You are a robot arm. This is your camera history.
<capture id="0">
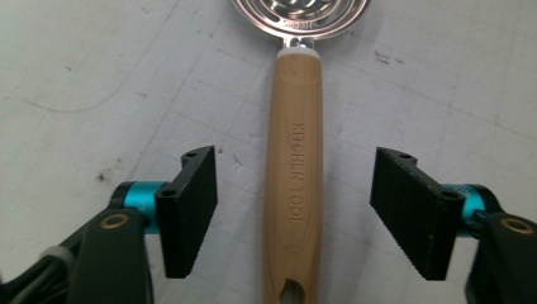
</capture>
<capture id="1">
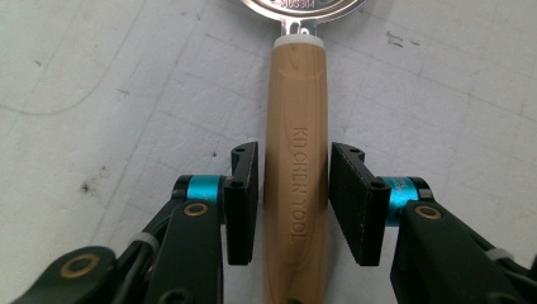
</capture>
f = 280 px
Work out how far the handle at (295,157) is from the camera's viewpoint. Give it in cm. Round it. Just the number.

10

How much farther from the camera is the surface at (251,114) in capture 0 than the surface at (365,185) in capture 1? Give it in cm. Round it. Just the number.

6

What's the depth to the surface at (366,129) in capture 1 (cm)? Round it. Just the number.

12

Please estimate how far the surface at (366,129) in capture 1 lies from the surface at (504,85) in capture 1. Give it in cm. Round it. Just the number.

7

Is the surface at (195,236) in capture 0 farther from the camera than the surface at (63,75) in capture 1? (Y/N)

N

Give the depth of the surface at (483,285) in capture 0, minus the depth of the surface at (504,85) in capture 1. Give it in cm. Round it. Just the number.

-6

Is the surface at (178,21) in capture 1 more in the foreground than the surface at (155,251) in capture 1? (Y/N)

N

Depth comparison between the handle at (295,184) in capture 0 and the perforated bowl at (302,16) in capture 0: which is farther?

perforated bowl

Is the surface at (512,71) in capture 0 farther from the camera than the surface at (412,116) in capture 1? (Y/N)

Y

